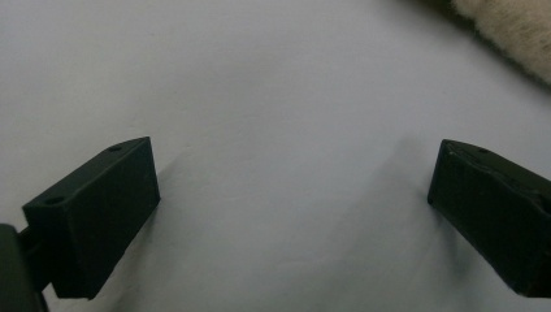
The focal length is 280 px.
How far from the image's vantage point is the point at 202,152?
0.339 ft

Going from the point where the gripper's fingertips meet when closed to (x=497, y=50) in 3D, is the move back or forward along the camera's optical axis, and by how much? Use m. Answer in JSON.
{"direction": "forward", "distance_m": 0.021}

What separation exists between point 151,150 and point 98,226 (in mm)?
27

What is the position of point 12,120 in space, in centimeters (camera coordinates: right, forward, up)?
(-10.1, 10.7, 1.4)

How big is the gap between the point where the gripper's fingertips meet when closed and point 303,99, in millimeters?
20

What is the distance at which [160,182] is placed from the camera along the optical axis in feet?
0.32

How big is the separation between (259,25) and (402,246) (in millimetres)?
109

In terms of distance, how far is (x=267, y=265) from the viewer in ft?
0.29

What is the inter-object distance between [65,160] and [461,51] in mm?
170

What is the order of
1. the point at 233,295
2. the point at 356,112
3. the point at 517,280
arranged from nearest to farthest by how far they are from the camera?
the point at 517,280 → the point at 233,295 → the point at 356,112

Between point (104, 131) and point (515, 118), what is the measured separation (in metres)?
0.16

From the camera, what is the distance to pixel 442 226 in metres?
0.09

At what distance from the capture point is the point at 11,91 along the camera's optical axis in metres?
0.11

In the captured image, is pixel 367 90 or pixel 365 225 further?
pixel 367 90

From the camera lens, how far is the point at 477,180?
0.07 m

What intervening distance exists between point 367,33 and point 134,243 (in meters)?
0.13

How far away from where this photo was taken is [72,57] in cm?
12.0

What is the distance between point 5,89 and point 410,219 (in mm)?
162

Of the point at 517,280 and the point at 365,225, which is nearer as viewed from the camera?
the point at 517,280

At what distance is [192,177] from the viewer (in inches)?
3.92

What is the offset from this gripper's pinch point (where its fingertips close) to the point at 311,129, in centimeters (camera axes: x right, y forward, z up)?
(0.9, 0.1, 0.6)

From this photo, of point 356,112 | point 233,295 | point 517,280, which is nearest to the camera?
point 517,280

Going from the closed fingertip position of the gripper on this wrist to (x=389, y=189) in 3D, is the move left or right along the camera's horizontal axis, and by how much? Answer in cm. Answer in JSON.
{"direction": "right", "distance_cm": 3.5}

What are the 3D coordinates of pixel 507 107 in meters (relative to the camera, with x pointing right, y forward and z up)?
(0.096, 0.115, 0.020)

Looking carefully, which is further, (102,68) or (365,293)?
(102,68)

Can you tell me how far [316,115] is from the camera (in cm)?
11.1

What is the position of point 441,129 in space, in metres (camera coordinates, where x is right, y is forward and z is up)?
(0.065, 0.110, 0.011)
